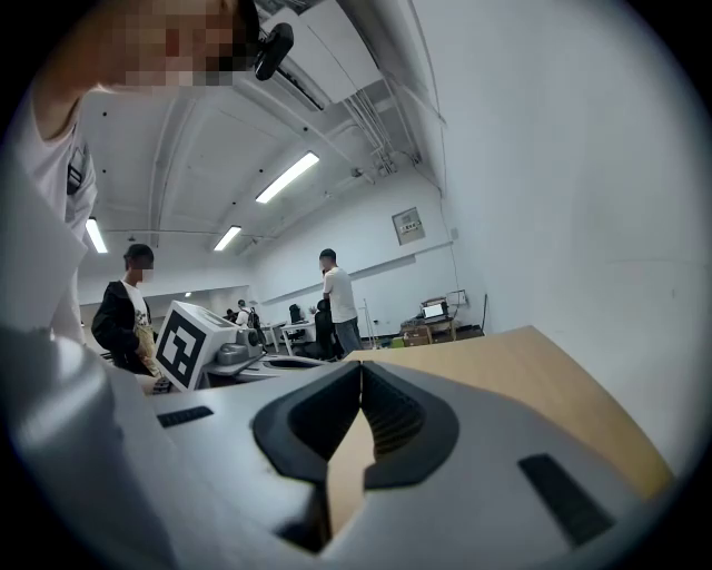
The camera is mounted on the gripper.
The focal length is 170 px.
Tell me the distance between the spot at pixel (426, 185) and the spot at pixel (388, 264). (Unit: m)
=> 1.520
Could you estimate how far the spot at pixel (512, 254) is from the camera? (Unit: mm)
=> 681
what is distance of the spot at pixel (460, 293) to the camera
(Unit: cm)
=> 240.2
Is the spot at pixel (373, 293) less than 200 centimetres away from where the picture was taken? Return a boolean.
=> false
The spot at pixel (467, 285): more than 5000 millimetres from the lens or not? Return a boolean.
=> false
